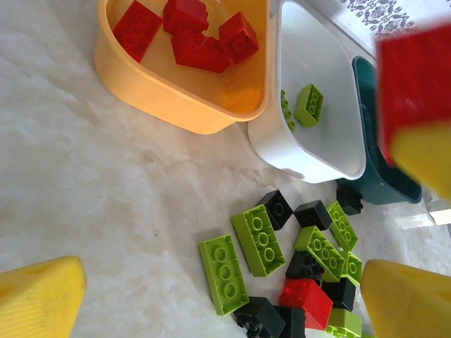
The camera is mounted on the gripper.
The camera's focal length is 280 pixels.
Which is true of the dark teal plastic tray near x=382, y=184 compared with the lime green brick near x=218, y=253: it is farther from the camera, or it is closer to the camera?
farther
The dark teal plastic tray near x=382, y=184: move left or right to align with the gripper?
left
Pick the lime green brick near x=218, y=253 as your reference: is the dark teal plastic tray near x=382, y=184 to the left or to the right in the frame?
right
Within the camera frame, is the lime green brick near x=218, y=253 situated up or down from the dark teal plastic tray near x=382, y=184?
down
